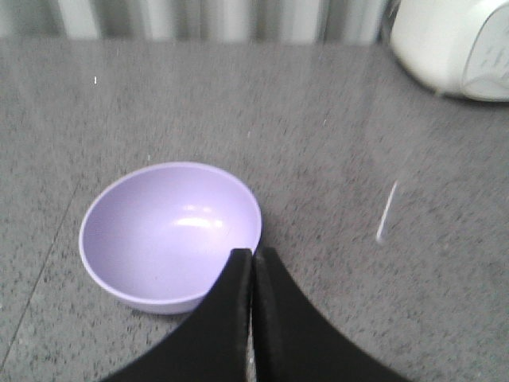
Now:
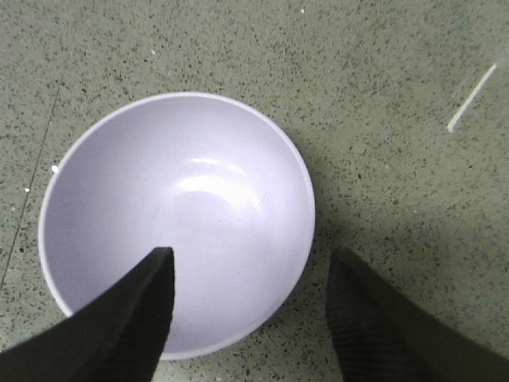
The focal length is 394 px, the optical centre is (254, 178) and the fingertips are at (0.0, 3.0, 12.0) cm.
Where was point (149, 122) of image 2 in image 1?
[152, 183]
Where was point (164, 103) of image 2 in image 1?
[163, 171]
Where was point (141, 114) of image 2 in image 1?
[147, 178]
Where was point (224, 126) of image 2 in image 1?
[202, 184]
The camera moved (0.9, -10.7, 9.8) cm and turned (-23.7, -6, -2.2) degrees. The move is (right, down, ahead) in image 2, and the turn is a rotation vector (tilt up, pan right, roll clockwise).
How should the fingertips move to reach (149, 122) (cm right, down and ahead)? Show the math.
Match in image 1: (152, 183)
Lens distortion: small
Without the rotation = (152, 183) rotated by (23.7, 6, 2.2) degrees = (192, 9)
Shift in y = 9 - 122 = -113 px
Pixels from centre = 9 - 178 = -169 px
Depth = (focal length × move down - pixels from centre × move ahead) / shift = (394 × (-10.7) - (-169) × 9.8) / (-113) = (-4215.8 - (-1656.2)) / (-113) = -2559.6 / (-113) = 22.7 cm
Right of the camera = (x - centre x) × depth / focal length = (149 - 254) × 22.7 / 394 = -6.0 cm
Down from the camera = (y - centre y) × depth / focal length = (122 - 178) × 22.7 / 394 = -3.2 cm
From the fingertips = (right, down, depth) - fingertips = (-6.0, -3.2, 22.7) - (0.0, 3.0, 12.0) = (-6.0, -6.2, 10.7) cm
Between the fingers? no
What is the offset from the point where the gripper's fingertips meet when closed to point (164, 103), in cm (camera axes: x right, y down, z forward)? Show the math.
Match in image 1: (163, 171)
Lens distortion: small
Without the rotation = (163, 171) rotated by (23.7, 6, 2.2) degrees = (203, -5)
Shift in y = -5 - 103 = -108 px
Pixels from centre = -5 - 178 = -183 px
Depth = (focal length × move down - pixels from centre × move ahead) / shift = (394 × (-10.7) - (-183) × 9.8) / (-108) = (-4215.8 - (-1793.4)) / (-108) = -2422.4 / (-108) = 22.4 cm
Right of the camera = (x - centre x) × depth / focal length = (164 - 254) × 22.4 / 394 = -5.1 cm
Down from the camera = (y - centre y) × depth / focal length = (103 - 178) × 22.4 / 394 = -4.3 cm
From the fingertips = (right, down, depth) - fingertips = (-5.1, -4.3, 22.4) - (0.0, 3.0, 12.0) = (-5.1, -7.3, 10.4) cm
Between the fingers? no
